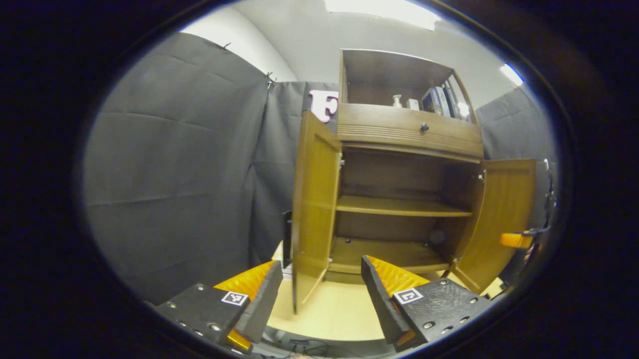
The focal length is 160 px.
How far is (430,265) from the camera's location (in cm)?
48.7

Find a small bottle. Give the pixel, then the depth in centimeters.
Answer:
(397,100), 64.3 centimeters

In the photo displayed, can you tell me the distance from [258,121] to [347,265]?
125.0 centimetres

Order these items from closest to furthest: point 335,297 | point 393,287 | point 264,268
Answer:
1. point 393,287
2. point 264,268
3. point 335,297

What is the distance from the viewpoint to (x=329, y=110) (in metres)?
1.12

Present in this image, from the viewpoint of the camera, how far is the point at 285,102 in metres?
1.16

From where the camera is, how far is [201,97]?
0.61m

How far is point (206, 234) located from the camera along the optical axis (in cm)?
75.2

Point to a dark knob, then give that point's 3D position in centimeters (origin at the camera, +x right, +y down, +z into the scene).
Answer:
(424,126), at (35.6, -21.1, 42.7)

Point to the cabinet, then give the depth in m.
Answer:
(407,164), 0.778 m

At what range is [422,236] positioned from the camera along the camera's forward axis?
787mm

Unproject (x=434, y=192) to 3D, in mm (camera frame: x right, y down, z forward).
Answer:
(663, 72, 748)

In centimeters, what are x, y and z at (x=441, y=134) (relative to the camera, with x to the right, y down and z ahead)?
(43.0, -18.8, 42.0)

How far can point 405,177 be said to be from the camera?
30.92 inches

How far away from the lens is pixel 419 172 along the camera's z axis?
0.76 meters

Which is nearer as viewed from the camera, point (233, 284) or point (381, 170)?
point (233, 284)

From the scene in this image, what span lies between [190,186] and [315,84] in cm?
127.1

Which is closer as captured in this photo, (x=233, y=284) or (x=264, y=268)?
(x=233, y=284)

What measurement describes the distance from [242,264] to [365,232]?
0.99m

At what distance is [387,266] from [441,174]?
900 mm
